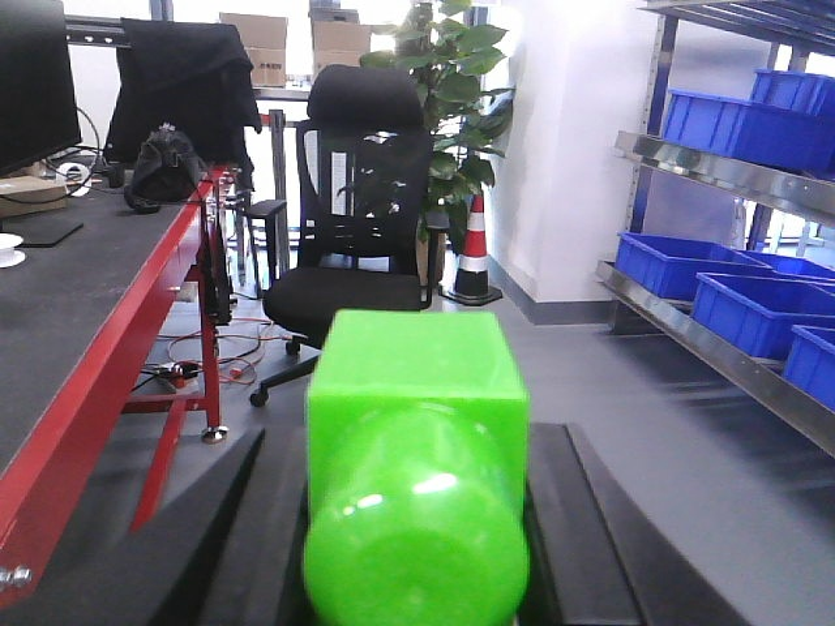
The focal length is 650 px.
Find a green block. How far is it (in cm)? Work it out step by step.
Location: (418, 386)
Edge pixels: (308, 468), (527, 468)
Size in pixels = 527 - 308 = 219 px
Physical size ≈ 3.0 cm
Distance = focal length · physical size / size in pixels = 650 · 3.0 / 219 = 8.9 cm
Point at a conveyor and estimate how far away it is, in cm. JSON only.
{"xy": [80, 326], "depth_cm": 94.7}
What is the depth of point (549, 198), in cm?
253.0
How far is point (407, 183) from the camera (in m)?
2.172
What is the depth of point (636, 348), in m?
2.577
